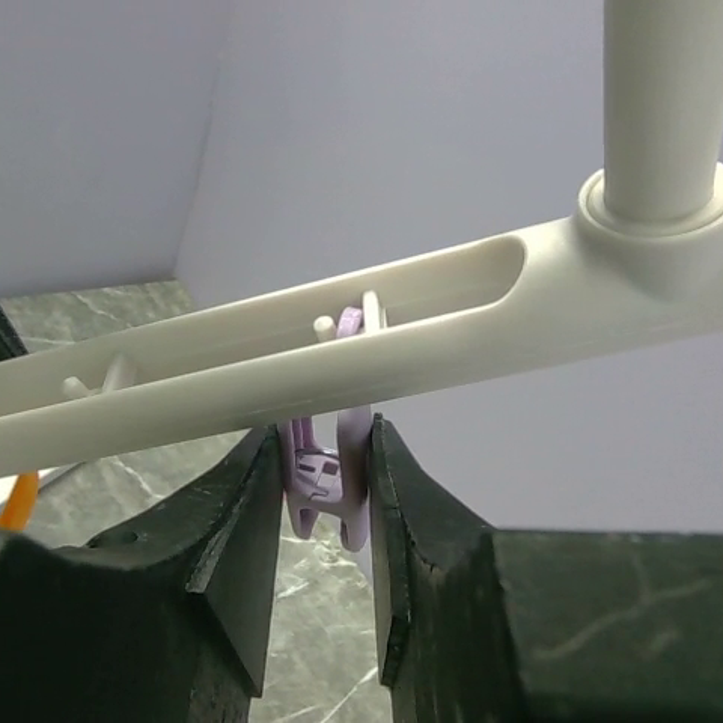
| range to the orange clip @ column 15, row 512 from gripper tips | 87 mm |
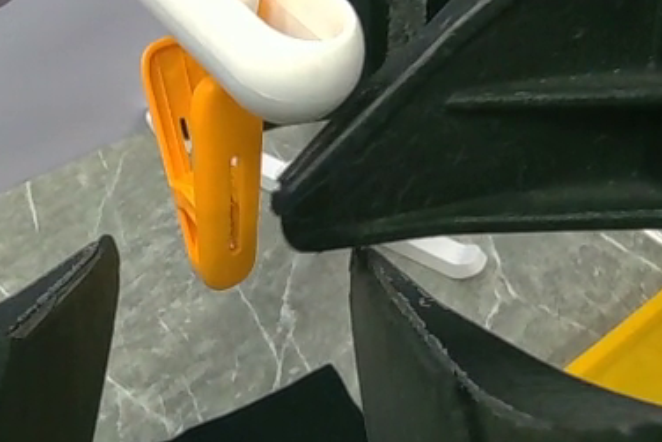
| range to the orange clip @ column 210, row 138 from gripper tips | 28 mm |
